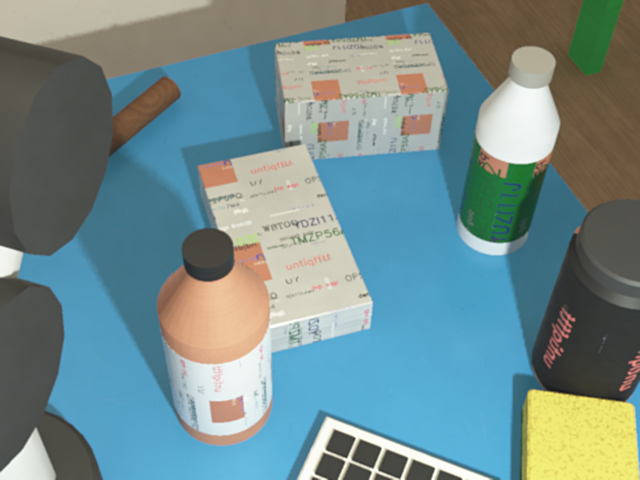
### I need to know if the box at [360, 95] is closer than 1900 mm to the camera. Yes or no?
yes

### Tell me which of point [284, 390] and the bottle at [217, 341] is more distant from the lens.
point [284, 390]

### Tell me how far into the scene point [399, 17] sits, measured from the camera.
~978 mm

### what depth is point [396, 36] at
~849 mm

